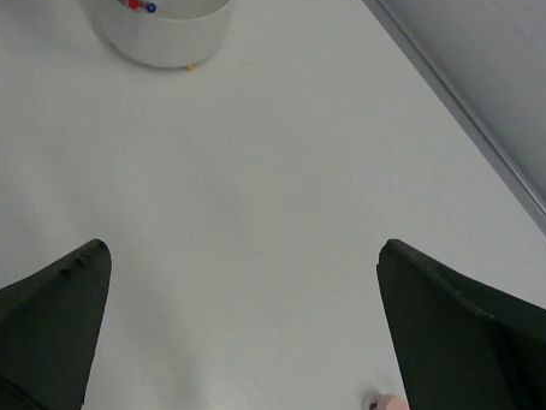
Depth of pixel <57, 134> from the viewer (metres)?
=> about 0.455 m
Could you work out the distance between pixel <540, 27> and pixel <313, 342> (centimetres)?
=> about 43.2 cm
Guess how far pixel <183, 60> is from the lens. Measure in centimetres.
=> about 49.8 cm
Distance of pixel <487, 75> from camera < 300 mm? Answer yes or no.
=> no
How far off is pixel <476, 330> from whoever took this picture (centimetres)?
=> about 8.8 cm
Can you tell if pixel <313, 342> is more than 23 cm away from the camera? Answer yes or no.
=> yes
